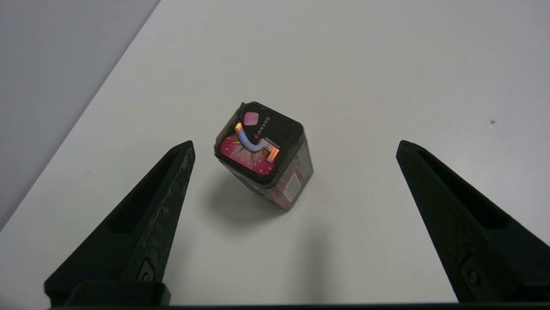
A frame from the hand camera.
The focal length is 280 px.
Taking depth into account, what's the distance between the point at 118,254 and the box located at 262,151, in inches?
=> 4.1 inches
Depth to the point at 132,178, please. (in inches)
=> 10.8 inches
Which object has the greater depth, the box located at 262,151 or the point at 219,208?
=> The point at 219,208
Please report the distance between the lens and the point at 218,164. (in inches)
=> 10.2 inches
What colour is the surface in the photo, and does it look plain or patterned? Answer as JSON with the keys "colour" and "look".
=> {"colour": "white", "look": "plain"}
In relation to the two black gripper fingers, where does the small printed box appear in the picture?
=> Between them
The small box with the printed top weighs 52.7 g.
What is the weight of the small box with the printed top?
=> 52.7 g
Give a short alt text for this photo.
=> Gripper above a small dark box
